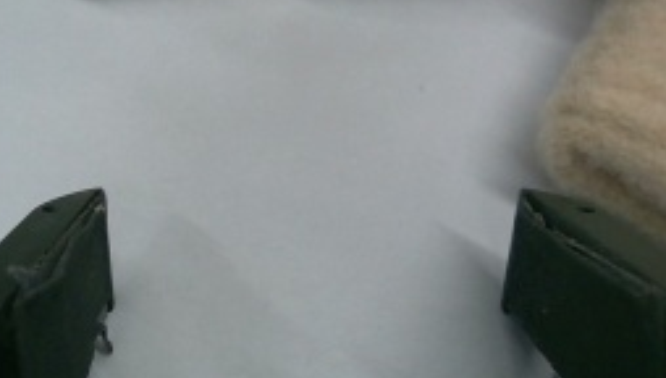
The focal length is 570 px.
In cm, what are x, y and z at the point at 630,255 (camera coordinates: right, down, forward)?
(3.6, 0.8, 7.5)

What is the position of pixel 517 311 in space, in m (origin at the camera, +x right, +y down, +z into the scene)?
(0.031, 0.021, 0.102)

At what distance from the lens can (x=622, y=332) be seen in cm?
7.2

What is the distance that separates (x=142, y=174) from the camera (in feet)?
0.382

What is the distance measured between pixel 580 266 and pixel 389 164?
0.053 metres

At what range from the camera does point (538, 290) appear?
0.286 feet

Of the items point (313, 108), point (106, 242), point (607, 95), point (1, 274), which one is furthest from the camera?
point (313, 108)

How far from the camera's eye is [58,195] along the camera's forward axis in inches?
4.42

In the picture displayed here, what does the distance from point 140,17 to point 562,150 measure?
0.100 m

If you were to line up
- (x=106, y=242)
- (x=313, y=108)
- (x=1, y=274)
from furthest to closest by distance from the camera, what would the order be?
(x=313, y=108) > (x=106, y=242) > (x=1, y=274)

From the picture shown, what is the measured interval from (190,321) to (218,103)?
5.0 cm

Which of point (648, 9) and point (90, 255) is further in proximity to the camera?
point (648, 9)

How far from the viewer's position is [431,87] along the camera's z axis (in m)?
0.137

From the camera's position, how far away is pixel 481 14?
0.493 ft

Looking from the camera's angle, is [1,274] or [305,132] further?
[305,132]

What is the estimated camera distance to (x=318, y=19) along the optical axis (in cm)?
14.3

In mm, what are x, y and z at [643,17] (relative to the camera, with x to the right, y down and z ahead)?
(60, -34, 119)

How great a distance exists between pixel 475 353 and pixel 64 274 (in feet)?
0.245

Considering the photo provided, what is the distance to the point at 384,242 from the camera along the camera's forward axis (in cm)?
11.7

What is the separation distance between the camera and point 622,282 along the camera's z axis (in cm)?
7.2

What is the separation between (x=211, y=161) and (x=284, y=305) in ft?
0.115

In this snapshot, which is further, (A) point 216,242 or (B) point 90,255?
(A) point 216,242

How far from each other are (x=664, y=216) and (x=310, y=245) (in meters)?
0.066
